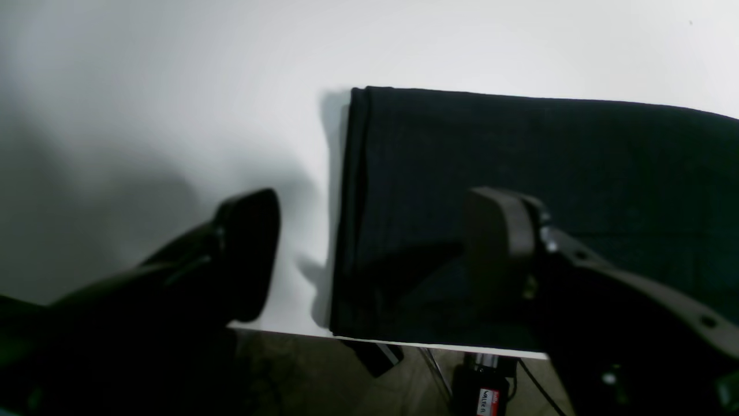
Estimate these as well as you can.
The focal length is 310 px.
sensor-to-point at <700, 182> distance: 20.0 centimetres.
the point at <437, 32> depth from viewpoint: 20.8 centimetres.
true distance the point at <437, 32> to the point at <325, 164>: 11.6 centimetres.
